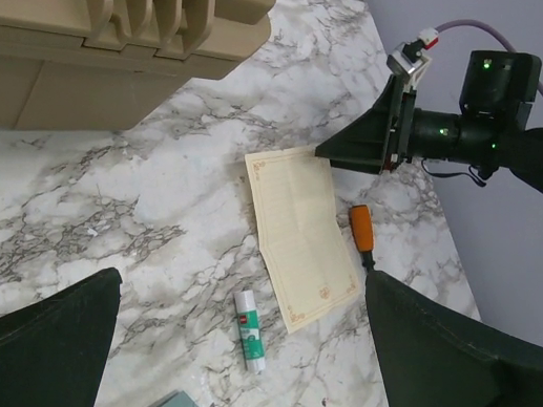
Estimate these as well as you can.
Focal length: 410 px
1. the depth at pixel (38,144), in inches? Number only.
13.5
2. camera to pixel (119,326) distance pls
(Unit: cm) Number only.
34.2
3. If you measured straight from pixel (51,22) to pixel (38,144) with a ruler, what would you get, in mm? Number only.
192
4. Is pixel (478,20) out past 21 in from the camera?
yep
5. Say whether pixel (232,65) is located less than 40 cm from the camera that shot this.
yep
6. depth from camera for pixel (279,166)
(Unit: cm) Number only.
50.4
